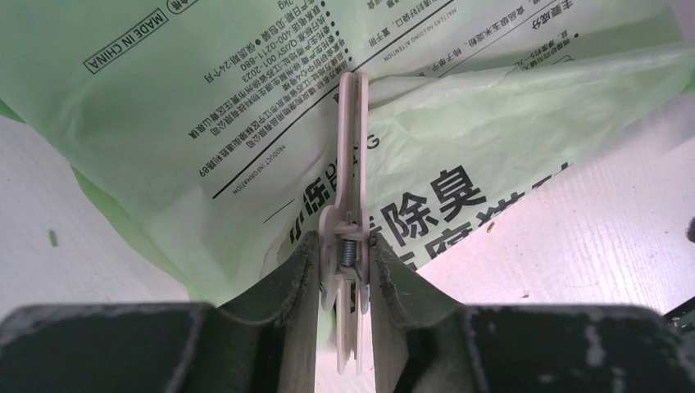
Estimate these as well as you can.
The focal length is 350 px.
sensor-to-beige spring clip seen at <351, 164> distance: 6 in
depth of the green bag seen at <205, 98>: 5 in
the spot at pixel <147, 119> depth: 5 in
